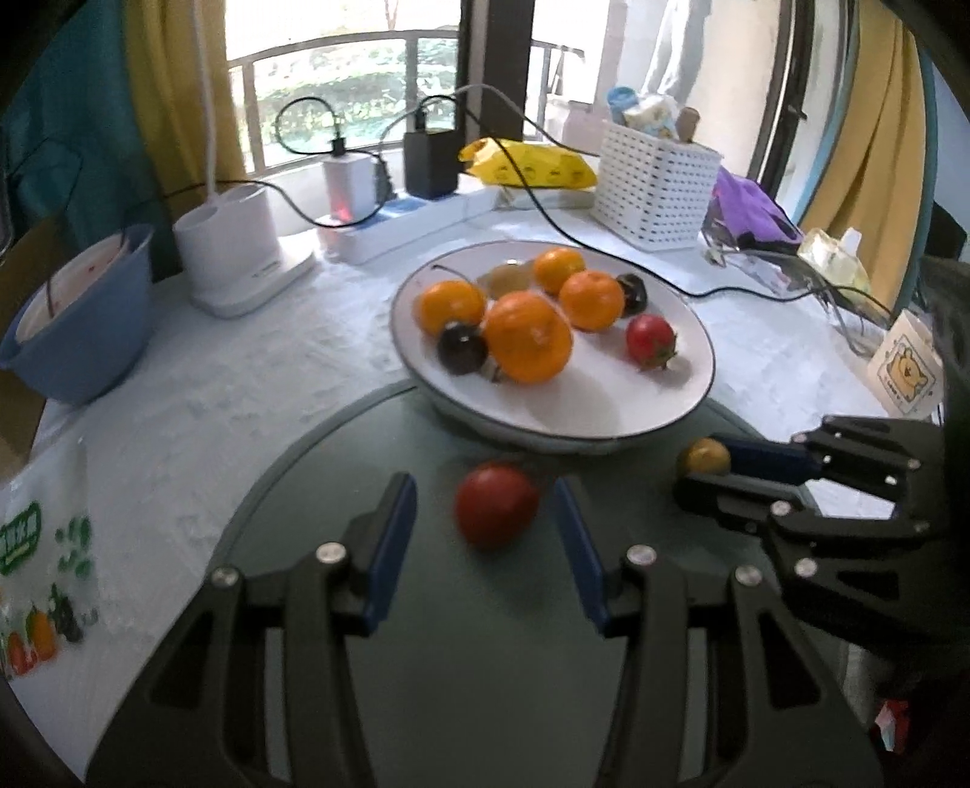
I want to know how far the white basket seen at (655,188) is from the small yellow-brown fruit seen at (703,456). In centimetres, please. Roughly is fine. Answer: About 26 cm
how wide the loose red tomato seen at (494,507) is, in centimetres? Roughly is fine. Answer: About 3 cm
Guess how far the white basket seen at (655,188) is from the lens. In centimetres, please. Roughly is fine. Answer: About 27 cm
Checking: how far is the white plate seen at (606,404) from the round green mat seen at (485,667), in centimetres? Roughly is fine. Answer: About 13 cm
